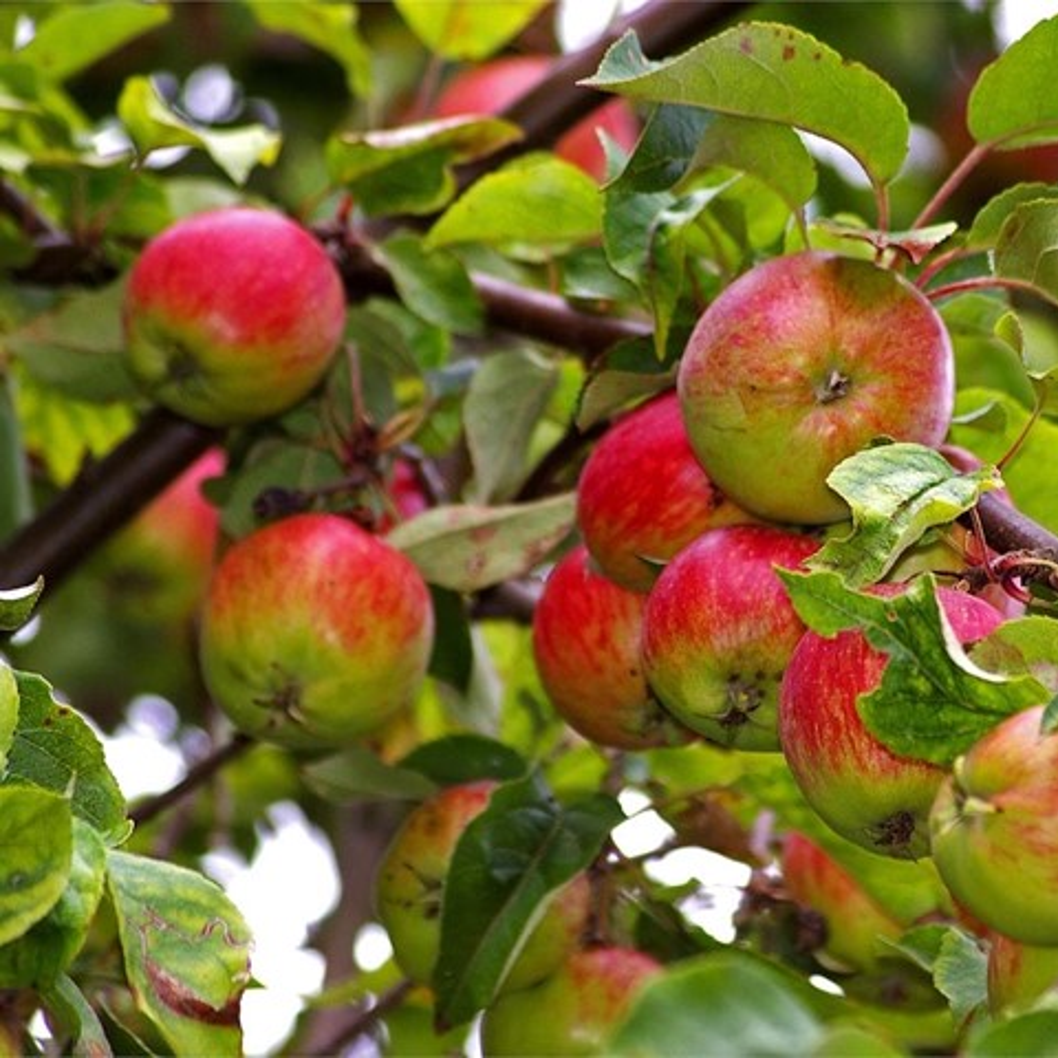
(1) How wide do my fingers need to spread to hold the apple located at (810, 380) in inches? Round it. Return JSON.
Solution: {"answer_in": 3}
(2) Say how far the green leaf located at (772, 89) is from the ripe apple located at (854, 750). Report lengths in inches. Round it. Return JSON.
Solution: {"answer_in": 7}
(3) The green leaf located at (772, 89) — how long is it in inches? Round it. Return JSON.
Solution: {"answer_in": 3}
(4) Give me the range from the camera to the apple located at (810, 380). Report lengths in inches. Round it. Return JSON.
Solution: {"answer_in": 34}
